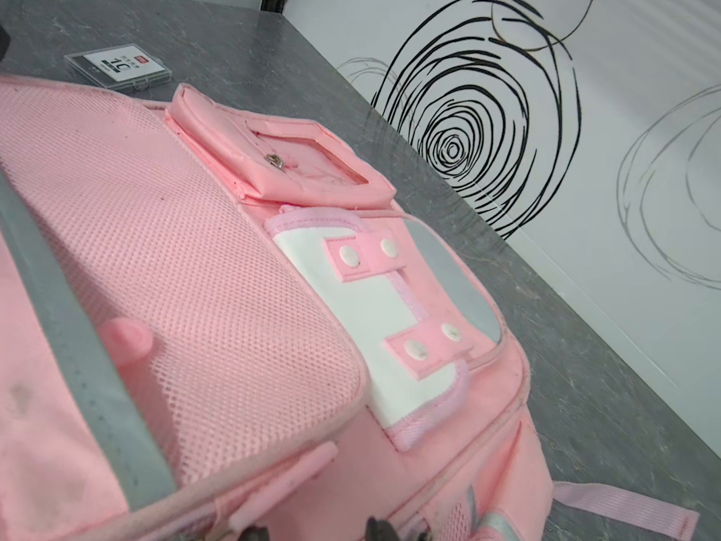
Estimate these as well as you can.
Which way should a virtual pan shift the view, left or right, so that the bag near (122, 328) drifts toward the centre?

left

If this picture were projected onto a translucent screen, which side would the bag near (122, 328) be on for someone watching from behind it: right or left?

right

